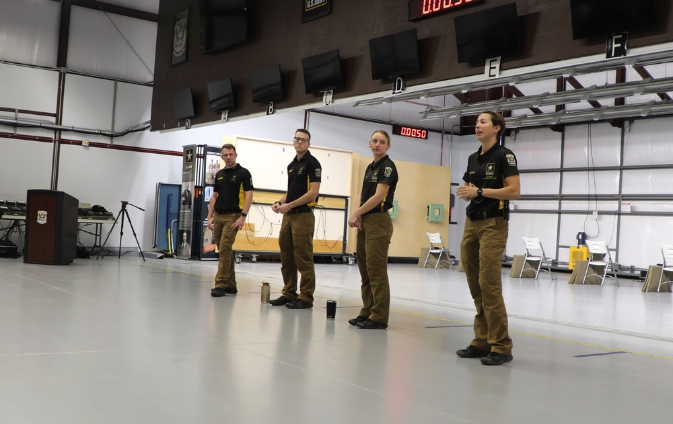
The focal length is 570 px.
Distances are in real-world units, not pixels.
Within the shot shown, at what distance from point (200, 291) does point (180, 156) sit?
882 cm

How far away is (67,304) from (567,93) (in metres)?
10.8

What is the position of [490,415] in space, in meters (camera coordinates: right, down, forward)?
(0.69, 0.92, 2.54)

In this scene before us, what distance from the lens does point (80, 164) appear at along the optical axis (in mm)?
13516

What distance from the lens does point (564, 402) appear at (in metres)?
2.86

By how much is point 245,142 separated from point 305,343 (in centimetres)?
1013

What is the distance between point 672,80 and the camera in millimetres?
10227

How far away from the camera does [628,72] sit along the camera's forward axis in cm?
1562

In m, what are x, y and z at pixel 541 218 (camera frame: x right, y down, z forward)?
(6.57, 0.22, 18.12)

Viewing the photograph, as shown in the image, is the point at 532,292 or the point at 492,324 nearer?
the point at 492,324

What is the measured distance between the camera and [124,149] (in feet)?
46.1

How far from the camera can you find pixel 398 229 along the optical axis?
1673 centimetres

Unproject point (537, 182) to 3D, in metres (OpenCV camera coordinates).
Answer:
(6.52, -0.96, 18.34)

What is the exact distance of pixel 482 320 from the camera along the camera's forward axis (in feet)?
12.9

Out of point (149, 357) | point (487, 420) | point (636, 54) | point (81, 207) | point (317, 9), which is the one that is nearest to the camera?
point (487, 420)

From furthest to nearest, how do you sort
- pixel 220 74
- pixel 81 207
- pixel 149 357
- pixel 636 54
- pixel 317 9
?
pixel 81 207 → pixel 220 74 → pixel 317 9 → pixel 636 54 → pixel 149 357

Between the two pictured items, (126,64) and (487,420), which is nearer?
(487,420)

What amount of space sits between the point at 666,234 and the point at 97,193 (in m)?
14.7

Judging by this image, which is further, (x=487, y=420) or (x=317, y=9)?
(x=317, y=9)

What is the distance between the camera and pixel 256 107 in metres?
8.16

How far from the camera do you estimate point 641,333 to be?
552cm

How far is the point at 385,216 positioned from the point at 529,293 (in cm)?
555

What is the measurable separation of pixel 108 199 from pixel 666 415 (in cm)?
1334
